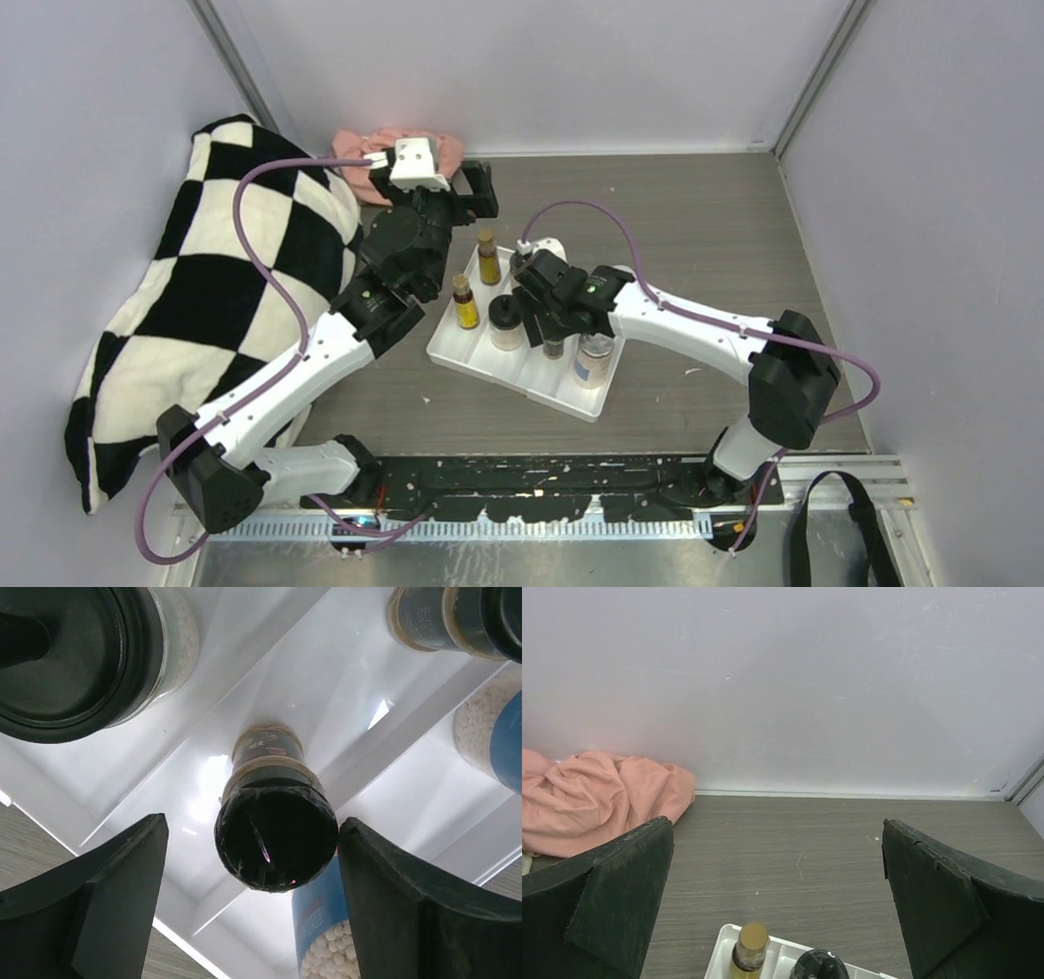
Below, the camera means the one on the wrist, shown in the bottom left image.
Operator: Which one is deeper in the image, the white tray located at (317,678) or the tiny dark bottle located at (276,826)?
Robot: The white tray is the more distant one.
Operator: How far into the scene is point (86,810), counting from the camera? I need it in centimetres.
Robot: The camera is 25.0 centimetres from point (86,810).
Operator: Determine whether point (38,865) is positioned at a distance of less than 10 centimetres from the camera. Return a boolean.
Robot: False
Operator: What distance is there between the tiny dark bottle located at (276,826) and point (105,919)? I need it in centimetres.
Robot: It comes to 5.4 centimetres.
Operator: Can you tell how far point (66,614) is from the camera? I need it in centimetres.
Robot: About 11.3 centimetres from the camera.
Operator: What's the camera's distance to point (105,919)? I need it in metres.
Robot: It's 0.091 metres away.
